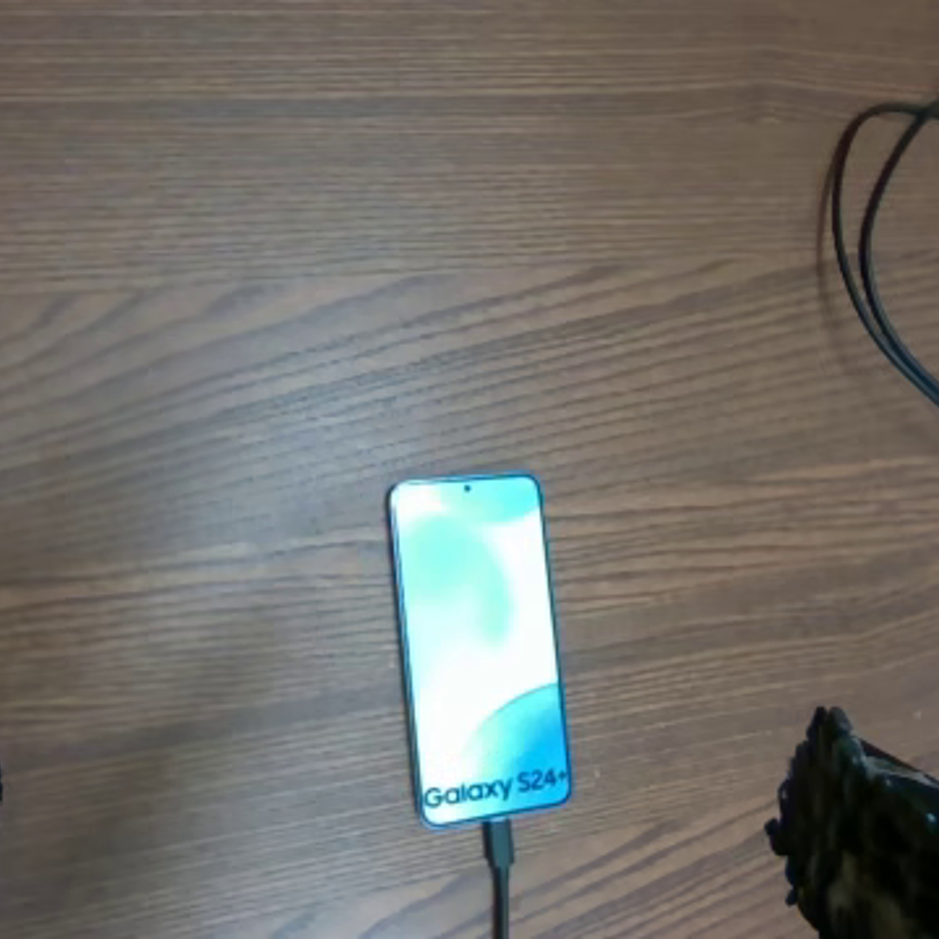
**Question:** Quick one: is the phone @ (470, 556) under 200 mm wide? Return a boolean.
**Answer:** true

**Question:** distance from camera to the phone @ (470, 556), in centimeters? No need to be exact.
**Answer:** I'd estimate 40 cm.

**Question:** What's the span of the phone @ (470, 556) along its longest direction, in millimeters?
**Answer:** around 156 mm

